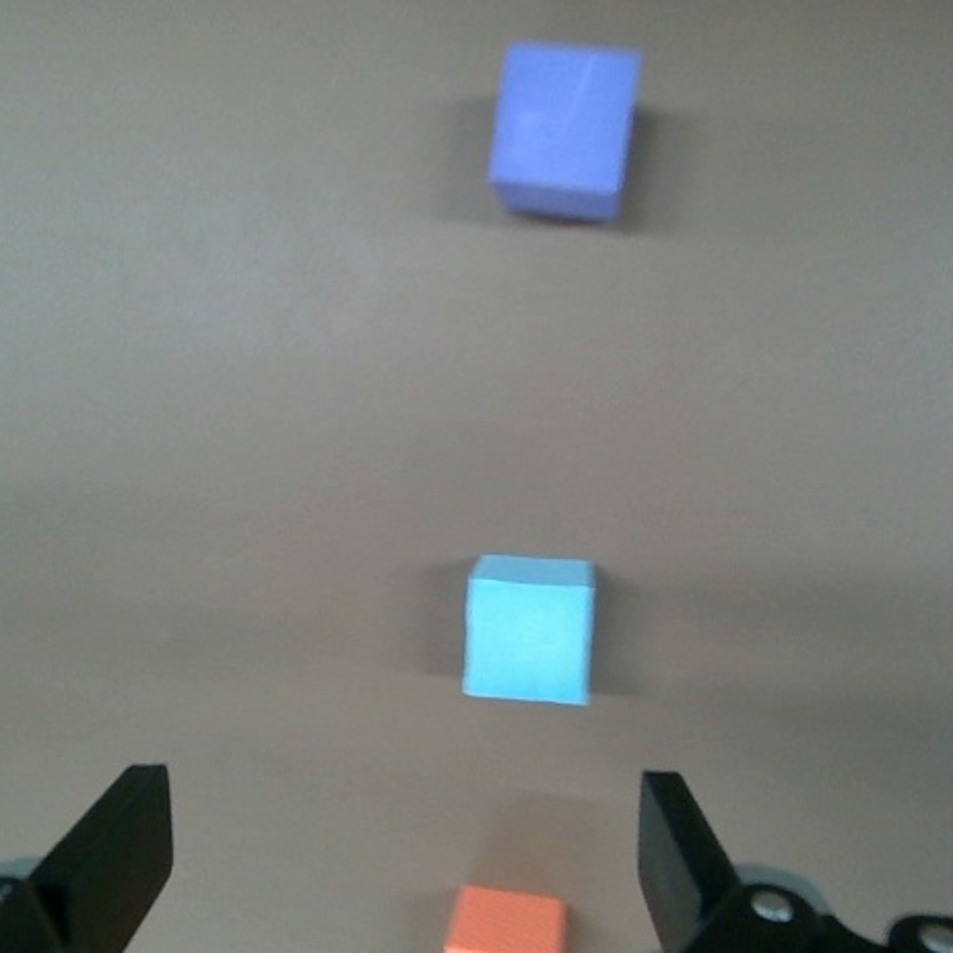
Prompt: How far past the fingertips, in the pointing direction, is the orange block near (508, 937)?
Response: 25.1 cm.

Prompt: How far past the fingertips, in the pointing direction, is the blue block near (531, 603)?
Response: 22.7 cm.

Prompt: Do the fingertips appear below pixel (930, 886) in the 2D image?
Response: No.

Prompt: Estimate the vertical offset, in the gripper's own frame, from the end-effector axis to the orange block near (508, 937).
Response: 21.3 cm down.

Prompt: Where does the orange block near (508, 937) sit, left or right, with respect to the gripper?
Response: Right.

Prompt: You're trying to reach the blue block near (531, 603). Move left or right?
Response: Right.

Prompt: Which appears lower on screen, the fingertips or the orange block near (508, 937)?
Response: The orange block near (508, 937).

